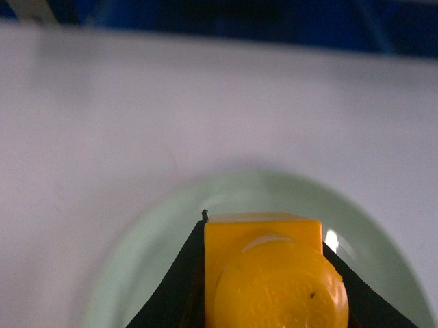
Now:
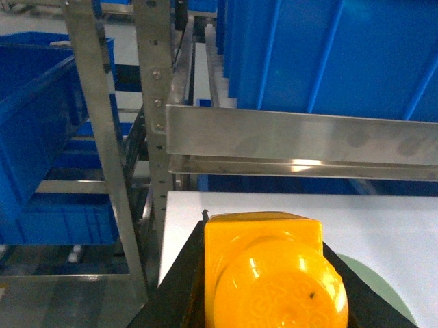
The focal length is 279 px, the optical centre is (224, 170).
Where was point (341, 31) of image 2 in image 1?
out of view
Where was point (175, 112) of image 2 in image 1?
out of view
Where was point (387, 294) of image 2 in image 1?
[378, 263]
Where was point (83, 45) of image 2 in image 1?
out of view
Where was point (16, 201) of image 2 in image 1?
out of view
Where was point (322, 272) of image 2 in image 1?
on the gripper
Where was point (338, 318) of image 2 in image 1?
on the gripper
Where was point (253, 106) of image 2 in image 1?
out of view
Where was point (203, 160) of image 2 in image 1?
out of view
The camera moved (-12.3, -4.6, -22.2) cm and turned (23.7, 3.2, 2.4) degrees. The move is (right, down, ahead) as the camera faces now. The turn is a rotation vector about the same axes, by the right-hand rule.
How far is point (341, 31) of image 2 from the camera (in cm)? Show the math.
Match in image 1: out of view, so can't triangulate
Estimated depth ≈ 29.5 cm
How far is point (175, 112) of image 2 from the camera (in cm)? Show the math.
Match in image 1: out of view, so can't triangulate
Estimated depth ≈ 33.3 cm
